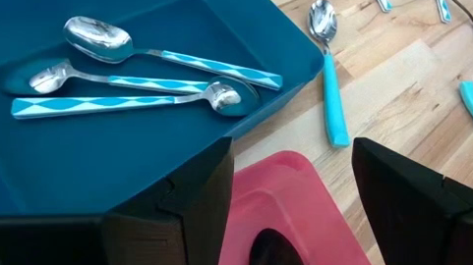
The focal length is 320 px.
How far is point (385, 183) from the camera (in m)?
0.082
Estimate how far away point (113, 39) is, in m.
0.280
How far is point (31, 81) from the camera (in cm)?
25.7
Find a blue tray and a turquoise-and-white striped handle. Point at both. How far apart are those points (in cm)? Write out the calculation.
Blue tray: pixel (68, 165), depth ≈ 24.3 cm
Turquoise-and-white striped handle: pixel (177, 86), depth ≈ 28.9 cm
Difference across the image ≈ 9.5 cm
Depth difference = 28.9 − 24.3 = 4.6 cm
Total distance = √(difference across the image² + depth difference²) = √(9.5² + 4.6²) = 10.6 cm
